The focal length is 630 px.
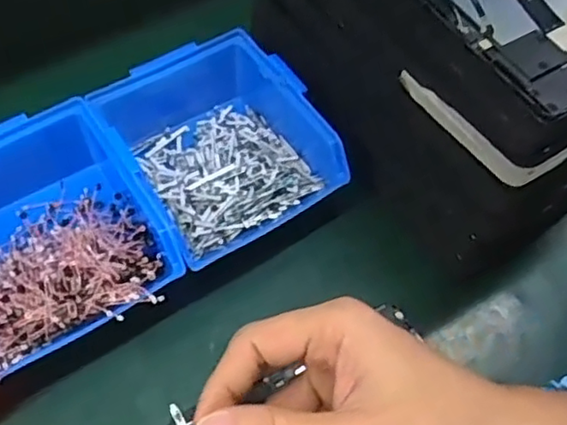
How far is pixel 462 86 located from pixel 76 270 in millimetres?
241

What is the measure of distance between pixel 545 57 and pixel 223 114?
0.820 ft

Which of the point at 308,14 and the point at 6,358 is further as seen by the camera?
the point at 308,14

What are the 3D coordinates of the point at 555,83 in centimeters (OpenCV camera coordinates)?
(12.3, -5.8, 27.9)

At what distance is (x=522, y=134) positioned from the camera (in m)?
0.286

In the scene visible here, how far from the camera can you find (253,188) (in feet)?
1.372

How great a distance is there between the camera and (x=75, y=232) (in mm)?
407

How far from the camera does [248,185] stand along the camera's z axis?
41.9 centimetres

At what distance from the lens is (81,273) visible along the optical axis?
372mm

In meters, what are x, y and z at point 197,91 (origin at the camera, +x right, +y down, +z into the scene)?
(-0.062, -0.088, 0.459)

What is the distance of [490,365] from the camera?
39.1cm

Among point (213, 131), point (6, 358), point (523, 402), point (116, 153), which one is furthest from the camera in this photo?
point (213, 131)

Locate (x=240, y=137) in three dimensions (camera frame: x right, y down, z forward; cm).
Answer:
(-3.1, -5.5, 45.4)

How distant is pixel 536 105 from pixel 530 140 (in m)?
0.020

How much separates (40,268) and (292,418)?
7.79 inches

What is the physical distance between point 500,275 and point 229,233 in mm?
182

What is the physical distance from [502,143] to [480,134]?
0.049ft

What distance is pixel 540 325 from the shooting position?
0.397 m

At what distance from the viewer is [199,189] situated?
1.388 ft

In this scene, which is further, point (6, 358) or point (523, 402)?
point (6, 358)

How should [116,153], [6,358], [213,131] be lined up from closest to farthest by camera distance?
[6,358] → [116,153] → [213,131]

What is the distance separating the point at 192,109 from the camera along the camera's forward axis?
472 mm

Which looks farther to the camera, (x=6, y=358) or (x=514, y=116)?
(x=6, y=358)
